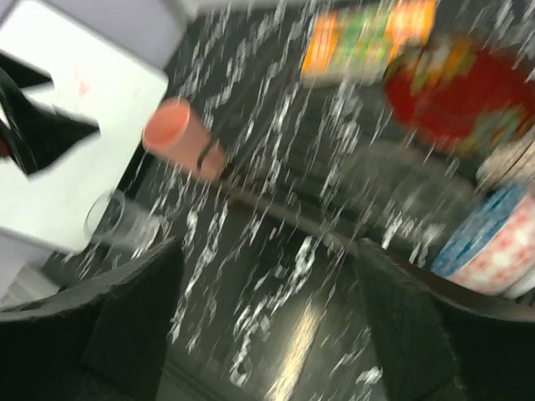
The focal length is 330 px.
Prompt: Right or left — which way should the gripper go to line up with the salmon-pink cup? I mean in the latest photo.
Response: left

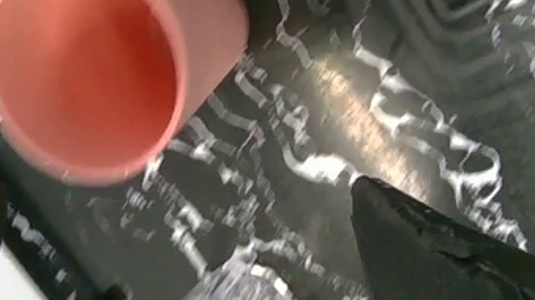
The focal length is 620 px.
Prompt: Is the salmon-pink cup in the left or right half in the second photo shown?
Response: left

